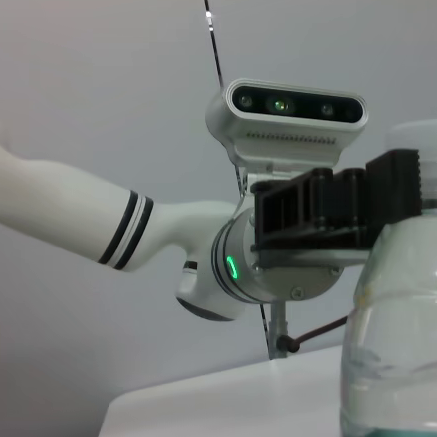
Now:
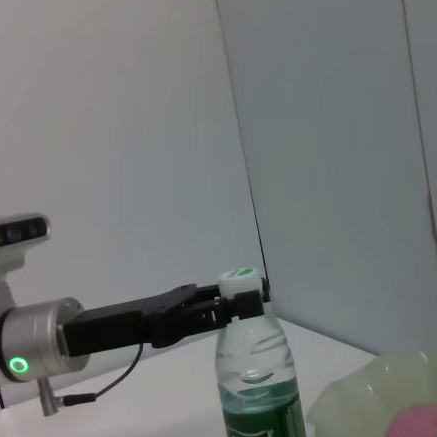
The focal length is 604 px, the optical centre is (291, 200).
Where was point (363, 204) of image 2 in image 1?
out of view
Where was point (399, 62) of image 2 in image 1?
out of view
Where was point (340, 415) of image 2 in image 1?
out of view
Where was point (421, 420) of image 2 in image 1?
out of view
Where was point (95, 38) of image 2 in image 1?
out of view
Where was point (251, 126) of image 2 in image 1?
out of view
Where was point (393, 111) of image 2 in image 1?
out of view
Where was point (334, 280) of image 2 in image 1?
out of view
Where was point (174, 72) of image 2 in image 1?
out of view
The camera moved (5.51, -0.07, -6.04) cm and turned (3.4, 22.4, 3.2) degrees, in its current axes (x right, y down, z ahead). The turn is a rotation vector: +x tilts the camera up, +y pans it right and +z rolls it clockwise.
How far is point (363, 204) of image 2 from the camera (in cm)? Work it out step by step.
In image 1: out of view, so can't triangulate
Depth by eye ~ 69.6 cm
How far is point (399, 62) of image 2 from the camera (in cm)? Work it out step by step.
In image 1: out of view, so can't triangulate
Depth by eye ~ 59.6 cm
